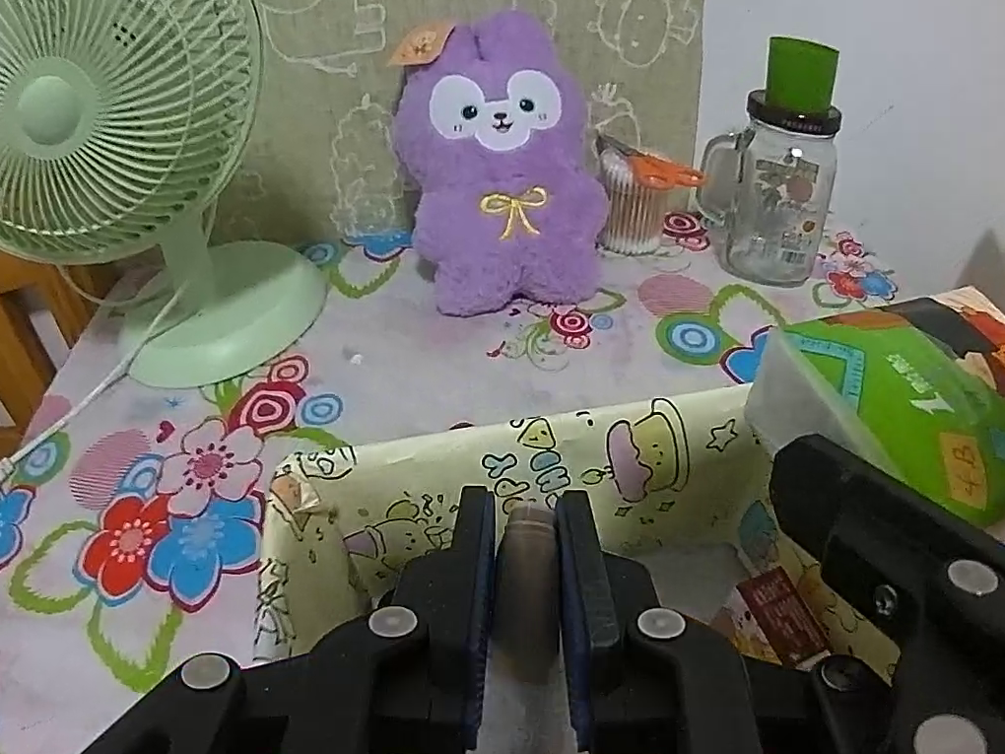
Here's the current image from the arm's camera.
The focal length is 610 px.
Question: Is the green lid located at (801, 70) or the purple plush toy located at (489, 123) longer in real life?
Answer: purple plush toy

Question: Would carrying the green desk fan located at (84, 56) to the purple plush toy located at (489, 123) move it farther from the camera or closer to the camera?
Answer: farther

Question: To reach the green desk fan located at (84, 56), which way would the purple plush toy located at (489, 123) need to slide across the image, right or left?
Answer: left

